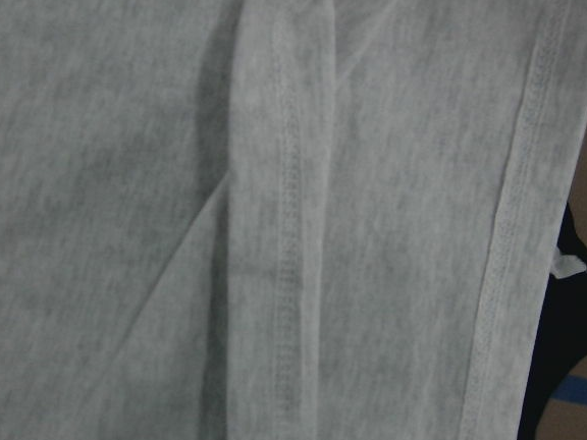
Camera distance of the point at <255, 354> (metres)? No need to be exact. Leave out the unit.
0.15
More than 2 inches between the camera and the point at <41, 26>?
Yep
